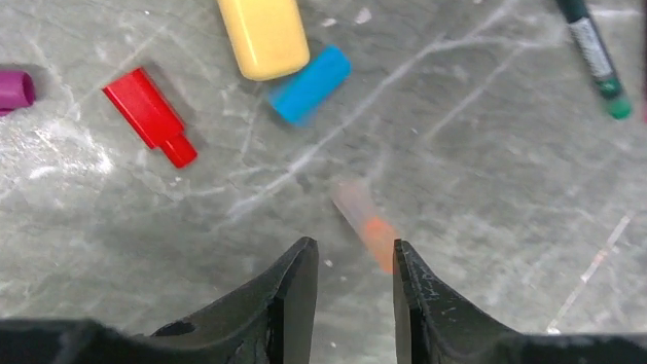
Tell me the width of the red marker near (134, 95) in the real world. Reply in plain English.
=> The width of the red marker near (134, 95) is 0.013 m.
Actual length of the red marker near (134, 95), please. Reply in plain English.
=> The real-world length of the red marker near (134, 95) comes to approximately 0.033 m.
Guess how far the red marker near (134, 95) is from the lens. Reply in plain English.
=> Looking through the camera, the red marker near (134, 95) is about 0.138 m away.
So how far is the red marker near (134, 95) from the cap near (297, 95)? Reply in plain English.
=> Going straight from the red marker near (134, 95) to the cap near (297, 95) covers 0.052 m.
